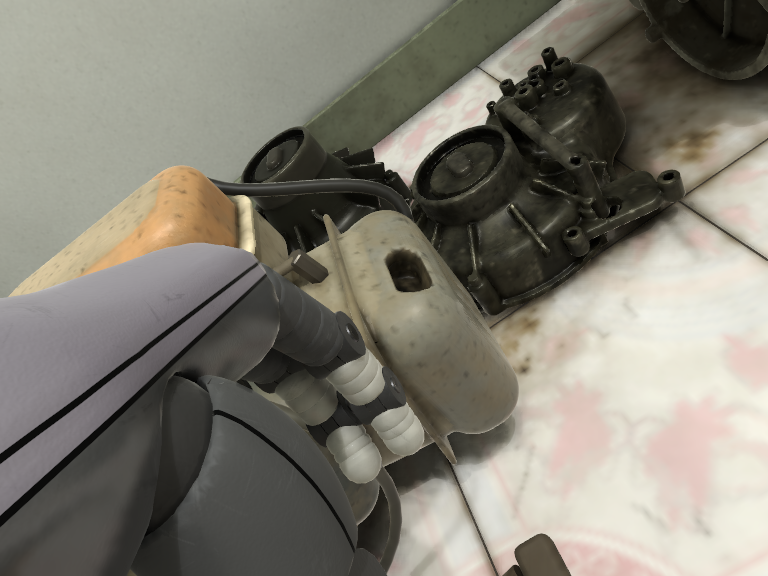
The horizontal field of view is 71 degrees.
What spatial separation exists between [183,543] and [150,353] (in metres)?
0.025

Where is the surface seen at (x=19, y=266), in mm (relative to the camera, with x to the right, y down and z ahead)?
(-584, -34, 869)

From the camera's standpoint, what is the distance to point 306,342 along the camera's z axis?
0.146 metres

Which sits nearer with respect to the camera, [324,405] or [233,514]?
[233,514]

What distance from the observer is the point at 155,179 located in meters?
0.359

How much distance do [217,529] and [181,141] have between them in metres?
0.842

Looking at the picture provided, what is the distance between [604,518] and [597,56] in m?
0.574

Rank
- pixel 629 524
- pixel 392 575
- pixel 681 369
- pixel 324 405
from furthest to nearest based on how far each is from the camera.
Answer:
pixel 392 575 > pixel 681 369 > pixel 629 524 > pixel 324 405

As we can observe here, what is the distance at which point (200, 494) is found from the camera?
7.0cm

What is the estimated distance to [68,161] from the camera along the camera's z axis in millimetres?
797

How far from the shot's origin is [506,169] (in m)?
0.509

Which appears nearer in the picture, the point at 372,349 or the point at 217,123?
the point at 372,349

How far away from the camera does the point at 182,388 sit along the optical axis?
0.251 ft

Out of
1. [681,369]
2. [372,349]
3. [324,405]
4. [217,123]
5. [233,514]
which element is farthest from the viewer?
[217,123]

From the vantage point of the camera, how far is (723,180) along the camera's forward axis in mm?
484

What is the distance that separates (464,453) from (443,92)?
61.4 centimetres

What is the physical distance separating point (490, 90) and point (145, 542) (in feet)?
2.684

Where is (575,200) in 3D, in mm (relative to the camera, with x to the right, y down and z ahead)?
(174, -80, 495)

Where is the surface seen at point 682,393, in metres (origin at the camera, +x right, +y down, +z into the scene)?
(0.217, 0.077, 0.396)

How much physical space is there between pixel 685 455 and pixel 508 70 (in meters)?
0.614

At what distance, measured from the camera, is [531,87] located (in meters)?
0.570

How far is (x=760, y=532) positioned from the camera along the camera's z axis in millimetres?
324

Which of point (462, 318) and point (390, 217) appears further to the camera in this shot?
point (390, 217)
